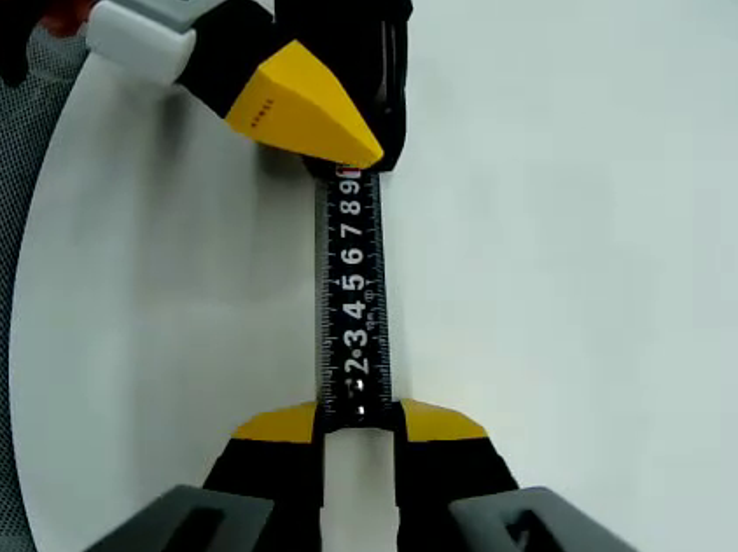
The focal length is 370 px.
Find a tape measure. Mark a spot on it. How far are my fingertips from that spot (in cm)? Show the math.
Where the fingertips would meet: at (372, 398), depth ≈ 12.5 cm
Tape measure: at (354, 364), depth ≈ 11.5 cm
Forward = object depth - fingertip depth = 11.5 - 12.5 = -1.0 cm
Right of the fingertips ≈ -0.6 cm
Down from the fingertips ≈ -1.8 cm
Total distance = √(forward² + right² + down²) = √((-1.0)² + (-0.6)² + (-1.8)²) = 2.1 cm
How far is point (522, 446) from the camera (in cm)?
11.4
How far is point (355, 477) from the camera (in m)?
0.113
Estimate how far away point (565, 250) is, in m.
0.141
